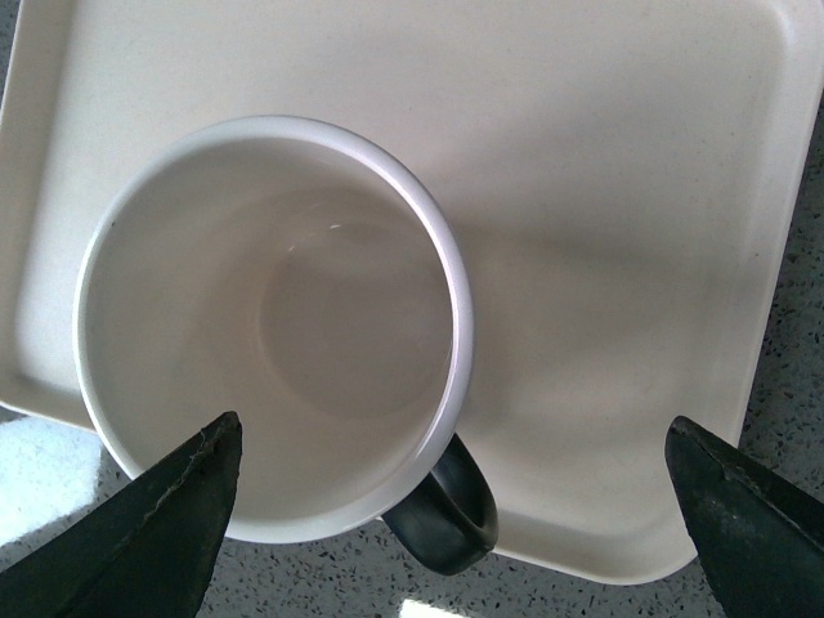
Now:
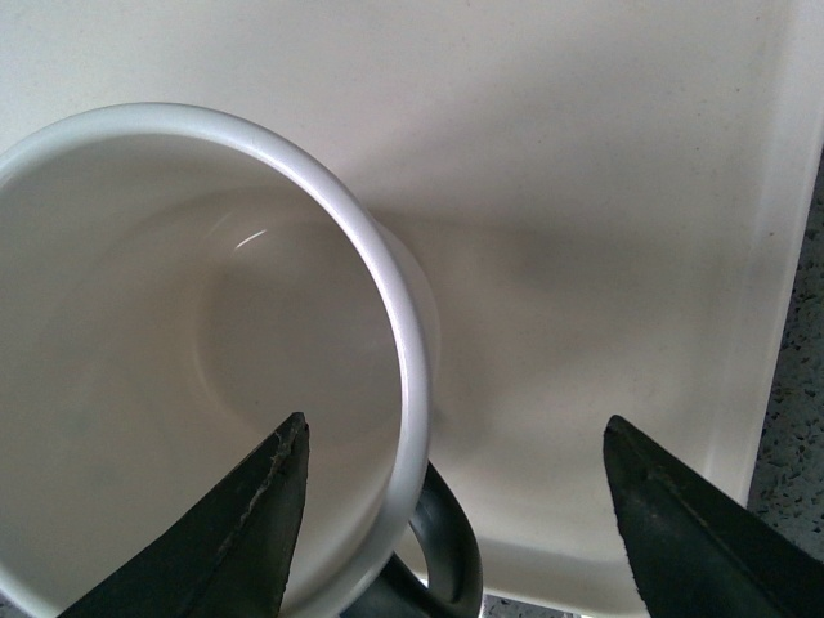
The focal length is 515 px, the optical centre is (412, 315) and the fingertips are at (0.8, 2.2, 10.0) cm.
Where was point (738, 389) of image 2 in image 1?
[724, 387]
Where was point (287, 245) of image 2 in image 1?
[344, 240]
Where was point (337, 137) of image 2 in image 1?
[393, 153]
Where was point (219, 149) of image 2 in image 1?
[325, 152]
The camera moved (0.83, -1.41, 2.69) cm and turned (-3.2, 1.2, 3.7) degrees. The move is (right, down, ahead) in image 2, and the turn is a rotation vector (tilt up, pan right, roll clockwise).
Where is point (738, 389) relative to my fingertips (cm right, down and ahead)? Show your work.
Match in image 1: (724, 387)
Lens distortion: small
Corrected for the turn = (724, 387) rotated by (3.2, -1.2, -3.7) degrees = (711, 338)
Disparity in y = 338 − 389 = -51 px
Pixels from centre = 338 − 315 = 23 px
Depth = (focal length × move down − pixels from centre × move ahead) ÷ disparity = (515 × (-1.41) − 23 × 2.69) ÷ (-51) = (-726.15 − 61.87) ÷ (-51) = -788.02 ÷ (-51) = 15.5 cm
Right of the camera = (x − centre x) × depth ÷ focal length = (738 − 412) × 15.5 ÷ 515 = 9.8 cm
Down from the camera = (y − centre y) × depth ÷ focal length = (389 − 315) × 15.5 ÷ 515 = 2.2 cm
Offset = (right, down, depth) − fingertips = (9.8, 2.2, 15.5) − (0.8, 2.2, 10.0) = (9.0, 0.0, 5.5) cm
Between the fingers? no
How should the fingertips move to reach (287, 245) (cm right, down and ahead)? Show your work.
Match in image 1: (344, 240)
Lens distortion: small
Corrected for the turn = (344, 240) rotated by (3.2, -1.2, -3.7) degrees = (327, 215)
Disparity in x = 327 − 287 = 40 px
Pixels from centre = 327 − 412 = -85 px
Depth = (focal length × move right − pixels from centre × move ahead) ÷ disparity = (515 × 0.83 − (-85) × 2.69) ÷ 40 = (427.45 − (-228.65)) ÷ 40 = 656.1 ÷ 40 = 16.4 cm
Right of the camera = (x − centre x) × depth ÷ focal length = (287 − 412) × 16.4 ÷ 515 = -4.0 cm
Down from the camera = (y − centre y) × depth ÷ focal length = (245 − 315) × 16.4 ÷ 515 = -2.2 cm
Offset = (right, down, depth) − fingertips = (-4.0, -2.2, 16.4) − (0.8, 2.2, 10.0) = (-4.8, -4.4, 6.4) cm
Between the fingers? no
